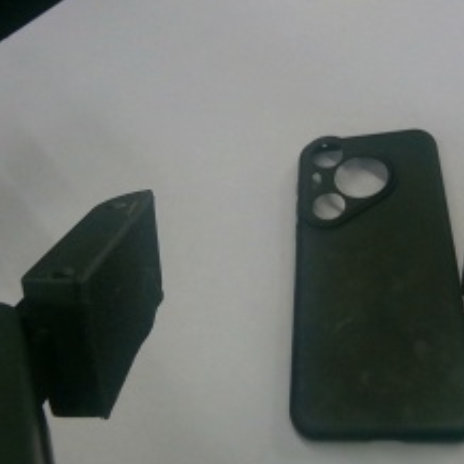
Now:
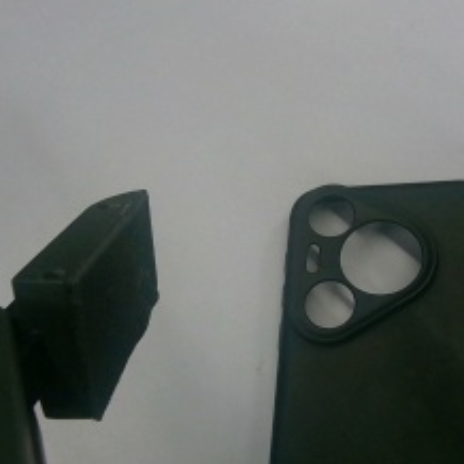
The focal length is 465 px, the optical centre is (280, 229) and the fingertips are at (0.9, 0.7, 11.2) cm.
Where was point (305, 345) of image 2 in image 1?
[313, 230]
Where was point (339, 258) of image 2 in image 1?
[333, 179]
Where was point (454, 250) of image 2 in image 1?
[410, 174]
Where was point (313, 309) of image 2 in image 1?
[318, 209]
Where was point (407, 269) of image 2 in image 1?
[377, 183]
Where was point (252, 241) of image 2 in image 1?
[272, 178]
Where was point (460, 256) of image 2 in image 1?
[415, 179]
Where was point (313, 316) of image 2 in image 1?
[318, 213]
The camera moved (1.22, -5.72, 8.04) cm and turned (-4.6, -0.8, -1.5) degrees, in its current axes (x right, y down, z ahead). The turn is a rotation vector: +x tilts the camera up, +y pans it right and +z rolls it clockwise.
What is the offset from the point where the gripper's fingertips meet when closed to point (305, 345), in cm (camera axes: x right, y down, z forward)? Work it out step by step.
Same point in image 1: (313, 230)
Lens distortion: small
With the camera's turn undone = (313, 230) rotated by (4.6, 0.8, 1.5) degrees = (320, 194)
Disparity in y = 194 - 345 = -151 px
Pixels from centre = 194 - 229 = -35 px
Depth = (focal length * move down - pixels from centre * move ahead) / disparity = (465 * (-5.72) - (-35) * 8.04) / (-151) = (-2659.8 - (-281.4)) / (-151) = -2378.4 / (-151) = 15.8 cm
Right of the camera = (x - centre x) * depth / focal length = (305 - 280) * 15.8 / 465 = 0.8 cm
Down from the camera = (y - centre y) * depth / focal length = (345 - 229) * 15.8 / 465 = 3.9 cm
From the fingertips = (right, down, depth) - fingertips = (0.8, 3.9, 15.8) - (0.9, 0.7, 11.2) = (-0.1, 3.2, 4.6) cm
If I closed now, would that point be between the fingertips? no
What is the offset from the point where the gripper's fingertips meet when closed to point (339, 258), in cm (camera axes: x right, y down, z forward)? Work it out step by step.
Same point in image 1: (333, 179)
Lens distortion: small
With the camera's turn undone = (333, 179) rotated by (4.6, 0.8, 1.5) degrees = (342, 142)
Disparity in y = 142 - 258 = -116 px
Pixels from centre = 142 - 229 = -87 px
Depth = (focal length * move down - pixels from centre * move ahead) / disparity = (465 * (-5.72) - (-87) * 8.04) / (-116) = (-2659.8 - (-699.48)) / (-116) = -1960.32 / (-116) = 16.9 cm
Right of the camera = (x - centre x) * depth / focal length = (339 - 280) * 16.9 / 465 = 2.1 cm
Down from the camera = (y - centre y) * depth / focal length = (258 - 229) * 16.9 / 465 = 1.1 cm
From the fingertips = (right, down, depth) - fingertips = (2.1, 1.1, 16.9) - (0.9, 0.7, 11.2) = (1.2, 0.4, 5.7) cm
If I closed now, would that point be between the fingertips? no
